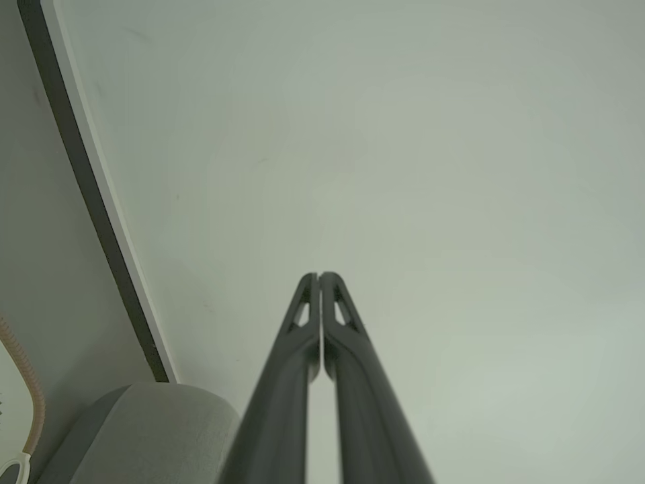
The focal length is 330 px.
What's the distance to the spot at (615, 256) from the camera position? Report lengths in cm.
Maybe 71.4 cm.
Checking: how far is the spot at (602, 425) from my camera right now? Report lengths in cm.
I'd estimate 99.4 cm.
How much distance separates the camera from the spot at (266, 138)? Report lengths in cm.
The camera is 61.1 cm from the spot at (266, 138).
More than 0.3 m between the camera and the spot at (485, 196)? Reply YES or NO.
YES
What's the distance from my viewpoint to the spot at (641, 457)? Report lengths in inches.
Maybe 42.3 in.
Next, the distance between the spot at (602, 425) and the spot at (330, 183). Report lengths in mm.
Close to 1168 mm.
